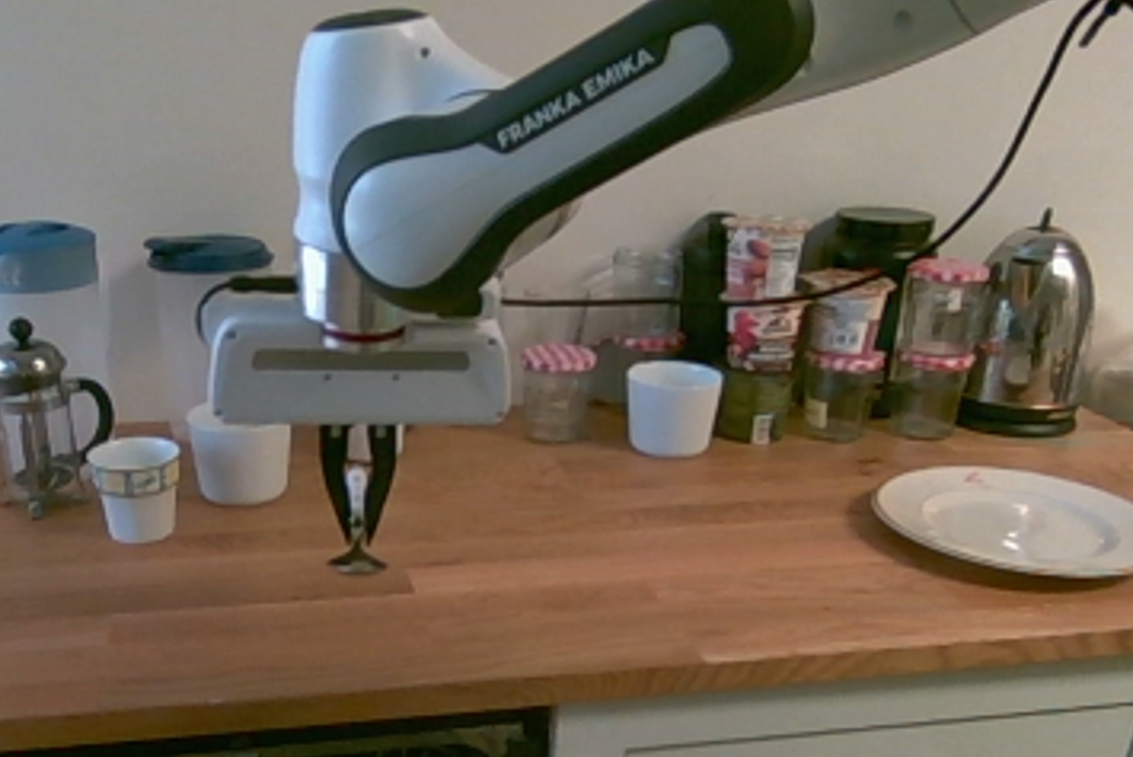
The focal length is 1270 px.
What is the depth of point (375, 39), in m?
0.719
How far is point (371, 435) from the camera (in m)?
0.882
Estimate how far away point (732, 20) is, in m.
0.563
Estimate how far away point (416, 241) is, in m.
0.652
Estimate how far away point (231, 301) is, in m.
0.832
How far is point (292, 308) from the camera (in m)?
0.834
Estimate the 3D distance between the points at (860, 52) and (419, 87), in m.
0.253
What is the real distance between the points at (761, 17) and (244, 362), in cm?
39.9
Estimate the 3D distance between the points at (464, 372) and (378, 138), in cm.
22.4
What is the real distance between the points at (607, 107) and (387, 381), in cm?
29.3
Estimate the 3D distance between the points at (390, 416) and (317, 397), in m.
0.052
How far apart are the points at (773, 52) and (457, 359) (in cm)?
32.4
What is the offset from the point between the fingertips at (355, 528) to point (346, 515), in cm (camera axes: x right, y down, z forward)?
-0.6, -0.9, -1.9
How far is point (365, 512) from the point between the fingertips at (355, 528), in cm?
2.4
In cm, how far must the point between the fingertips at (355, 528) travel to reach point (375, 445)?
7.6
